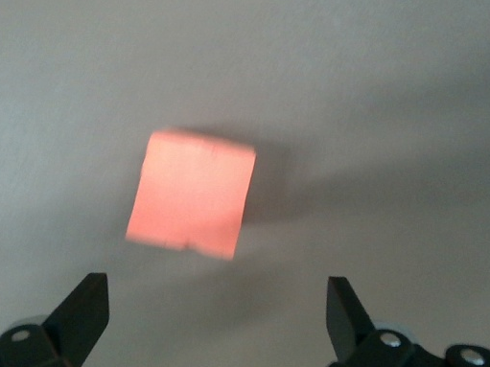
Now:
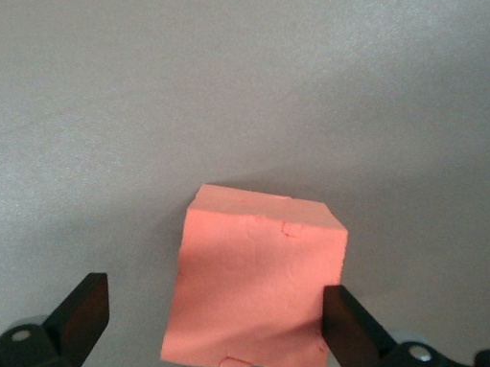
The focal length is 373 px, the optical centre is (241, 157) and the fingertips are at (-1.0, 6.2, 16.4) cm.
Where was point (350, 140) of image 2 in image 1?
[274, 102]
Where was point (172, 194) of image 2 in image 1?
[139, 135]
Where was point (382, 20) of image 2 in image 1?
[301, 17]
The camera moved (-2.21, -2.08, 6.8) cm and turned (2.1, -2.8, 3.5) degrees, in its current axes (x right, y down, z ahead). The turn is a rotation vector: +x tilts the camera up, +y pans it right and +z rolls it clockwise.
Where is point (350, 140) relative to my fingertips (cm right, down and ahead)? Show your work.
Same point in image 1: (274, 102)
Lens distortion: small
Without the rotation = (274, 102) rotated by (-2.1, 2.8, -3.5) degrees = (289, 113)
Disparity in x = 289 - 350 = -61 px
Pixels from centre = 289 - 241 = 48 px
Depth = (focal length · move right - pixels from centre · move ahead) / disparity = (373 · (-2.21) - 48 · 6.8) / (-61) = (-824.33 - 326.4) / (-61) = -1150.73 / (-61) = 18.9 cm
Right of the camera = (x - centre x) · depth / focal length = (350 - 241) · 18.9 / 373 = 5.5 cm
Down from the camera = (y - centre y) · depth / focal length = (140 - 157) · 18.9 / 373 = -0.9 cm
Offset = (right, down, depth) - fingertips = (5.5, -0.9, 18.9) - (-1.0, 6.2, 16.4) = (6.5, -7.1, 2.5) cm
Would the fingertips close on that exact spot? no
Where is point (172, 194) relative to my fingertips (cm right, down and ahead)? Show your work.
Same point in image 1: (139, 135)
Lens distortion: small
Without the rotation = (139, 135) rotated by (-2.1, 2.8, -3.5) degrees = (158, 155)
Disparity in y = 155 - 194 = -39 px
Pixels from centre = 155 - 157 = -2 px
Depth = (focal length · move down - pixels from centre · move ahead) / disparity = (373 · (-2.08) - (-2) · 6.8) / (-39) = (-775.84 - (-13.6)) / (-39) = -762.24 / (-39) = 19.5 cm
Right of the camera = (x - centre x) · depth / focal length = (172 - 241) · 19.5 / 373 = -3.6 cm
Down from the camera = (y - centre y) · depth / focal length = (194 - 157) · 19.5 / 373 = 1.9 cm
Offset = (right, down, depth) - fingertips = (-3.6, 1.9, 19.5) - (-1.0, 6.2, 16.4) = (-2.6, -4.3, 3.1) cm
Would the fingertips close on that exact spot? no
